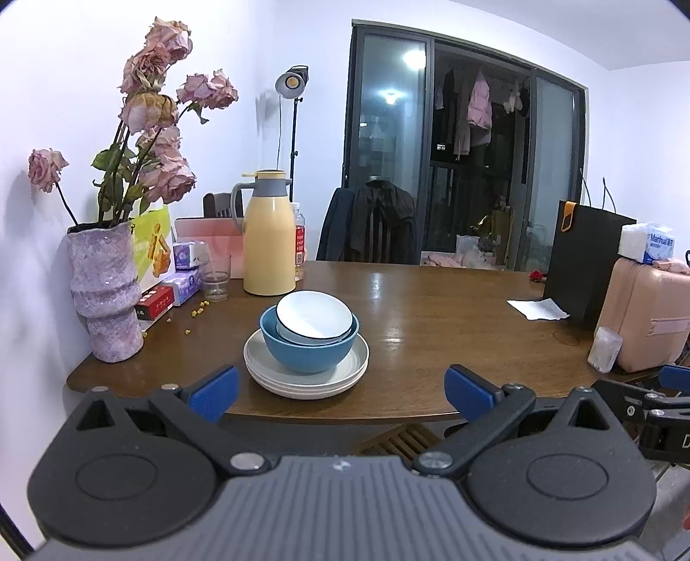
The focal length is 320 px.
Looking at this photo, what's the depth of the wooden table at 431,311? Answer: roughly 30.6 inches
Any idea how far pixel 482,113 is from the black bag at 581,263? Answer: roughly 100.8 inches
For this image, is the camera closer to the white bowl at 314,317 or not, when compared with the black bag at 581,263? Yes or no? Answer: yes
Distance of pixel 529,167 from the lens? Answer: roughly 94.8 inches
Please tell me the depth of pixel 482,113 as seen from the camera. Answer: roughly 101.2 inches
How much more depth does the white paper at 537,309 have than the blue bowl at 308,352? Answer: roughly 15.1 inches
